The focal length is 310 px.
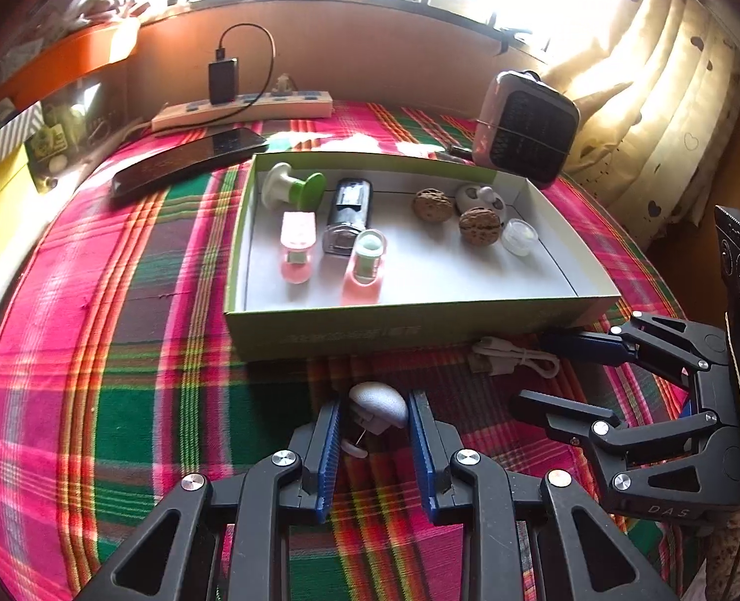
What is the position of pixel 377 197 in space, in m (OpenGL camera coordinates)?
(0.005, 0.081, -0.230)

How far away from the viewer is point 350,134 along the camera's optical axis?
1.043ft

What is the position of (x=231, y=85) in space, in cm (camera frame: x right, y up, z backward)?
(-18.5, 29.2, -30.3)

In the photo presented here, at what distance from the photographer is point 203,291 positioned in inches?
5.96

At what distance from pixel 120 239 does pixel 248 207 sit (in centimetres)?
11.3

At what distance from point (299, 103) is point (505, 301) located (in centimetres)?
36.4

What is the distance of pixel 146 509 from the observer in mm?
77

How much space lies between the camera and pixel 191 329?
13.6 centimetres

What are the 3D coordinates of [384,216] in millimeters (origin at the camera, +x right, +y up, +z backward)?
(10, 61, -214)

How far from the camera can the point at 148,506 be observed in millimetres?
78

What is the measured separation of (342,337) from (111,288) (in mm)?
153

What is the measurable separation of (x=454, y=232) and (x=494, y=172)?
8.2 centimetres

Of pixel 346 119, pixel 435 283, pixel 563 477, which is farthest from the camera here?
pixel 346 119

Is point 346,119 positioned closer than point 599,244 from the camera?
No

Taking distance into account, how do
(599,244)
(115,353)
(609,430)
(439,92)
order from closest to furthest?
(609,430), (115,353), (599,244), (439,92)

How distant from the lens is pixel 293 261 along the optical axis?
0.153 metres

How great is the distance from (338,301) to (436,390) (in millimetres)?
67

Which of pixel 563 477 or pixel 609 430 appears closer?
pixel 563 477

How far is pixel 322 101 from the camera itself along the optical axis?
1.122ft

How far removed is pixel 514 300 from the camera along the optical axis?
134 millimetres

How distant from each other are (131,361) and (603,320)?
0.323m

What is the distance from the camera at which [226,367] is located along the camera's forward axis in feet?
0.417

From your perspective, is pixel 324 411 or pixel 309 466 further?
pixel 324 411
